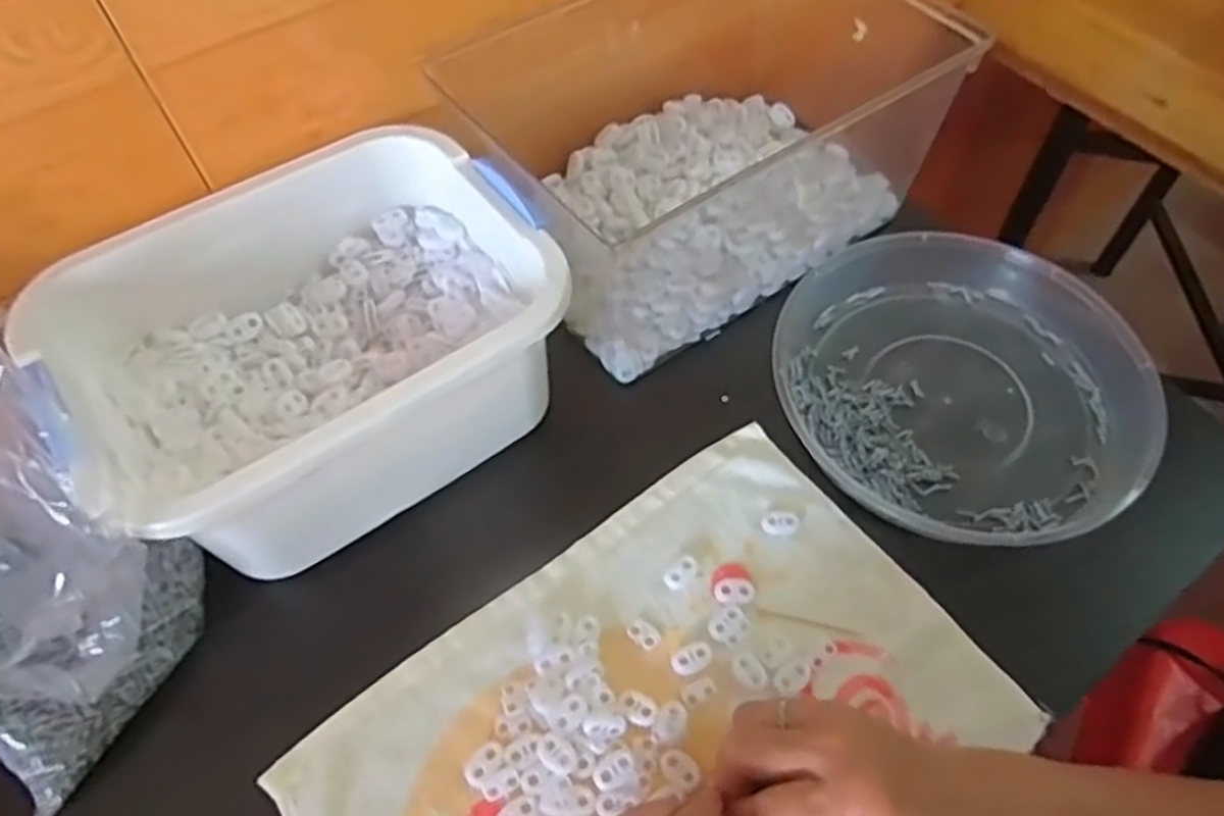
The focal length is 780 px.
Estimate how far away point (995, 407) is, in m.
0.48
